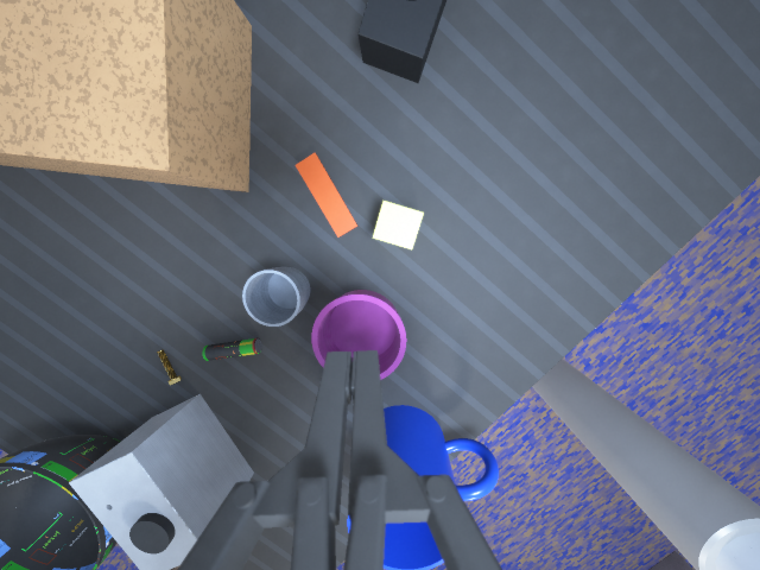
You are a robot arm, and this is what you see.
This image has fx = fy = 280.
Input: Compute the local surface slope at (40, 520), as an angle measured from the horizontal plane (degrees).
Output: 68°
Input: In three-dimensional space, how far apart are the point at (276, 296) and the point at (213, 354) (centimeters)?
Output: 7.8 centimetres
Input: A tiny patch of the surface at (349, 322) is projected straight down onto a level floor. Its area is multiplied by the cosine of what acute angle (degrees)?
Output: 0°
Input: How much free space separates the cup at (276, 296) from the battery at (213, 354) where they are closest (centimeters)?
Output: 3.3 centimetres
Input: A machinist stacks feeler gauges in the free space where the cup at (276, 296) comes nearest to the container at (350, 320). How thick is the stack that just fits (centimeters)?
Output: 1.5 centimetres
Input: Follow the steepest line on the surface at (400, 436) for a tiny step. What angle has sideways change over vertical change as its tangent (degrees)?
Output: 0°
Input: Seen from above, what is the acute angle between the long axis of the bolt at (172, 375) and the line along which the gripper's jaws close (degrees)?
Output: 73°
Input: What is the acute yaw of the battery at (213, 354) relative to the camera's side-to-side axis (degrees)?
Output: 9°
